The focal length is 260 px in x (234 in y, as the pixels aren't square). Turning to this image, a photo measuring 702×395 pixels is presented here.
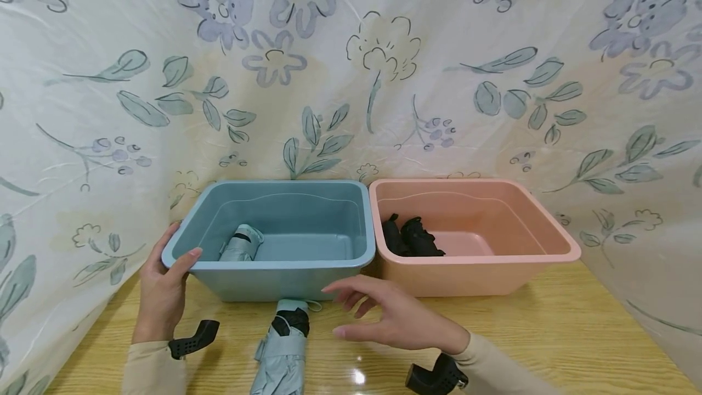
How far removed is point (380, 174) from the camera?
0.569 metres

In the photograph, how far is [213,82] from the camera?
421 mm

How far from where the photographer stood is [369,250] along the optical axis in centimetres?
40.2

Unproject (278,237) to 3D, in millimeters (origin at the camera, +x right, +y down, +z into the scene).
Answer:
(-172, 107, 620)

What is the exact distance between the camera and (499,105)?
45.9cm

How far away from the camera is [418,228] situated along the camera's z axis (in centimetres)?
58.5

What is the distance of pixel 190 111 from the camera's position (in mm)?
452

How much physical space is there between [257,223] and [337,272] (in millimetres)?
258

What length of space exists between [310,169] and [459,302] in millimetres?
412

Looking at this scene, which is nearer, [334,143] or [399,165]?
[334,143]

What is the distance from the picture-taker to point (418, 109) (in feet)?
1.524

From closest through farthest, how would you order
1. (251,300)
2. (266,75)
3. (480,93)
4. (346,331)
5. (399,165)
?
(346,331) < (266,75) < (480,93) < (251,300) < (399,165)

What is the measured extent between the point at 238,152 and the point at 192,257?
0.240 m

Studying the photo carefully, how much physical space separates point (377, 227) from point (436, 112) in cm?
25.8

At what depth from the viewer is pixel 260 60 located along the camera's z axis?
0.369m

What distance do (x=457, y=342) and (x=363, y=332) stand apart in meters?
0.101

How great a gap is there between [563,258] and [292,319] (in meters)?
0.446

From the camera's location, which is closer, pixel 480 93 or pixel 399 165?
pixel 480 93

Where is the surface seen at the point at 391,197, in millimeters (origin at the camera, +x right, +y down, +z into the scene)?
(94, 1, 579)

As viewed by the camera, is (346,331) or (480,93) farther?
(480,93)

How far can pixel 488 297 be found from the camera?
19.89 inches

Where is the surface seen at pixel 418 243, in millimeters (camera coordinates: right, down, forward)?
(152, 110, 562)

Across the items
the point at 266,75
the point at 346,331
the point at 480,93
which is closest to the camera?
the point at 346,331
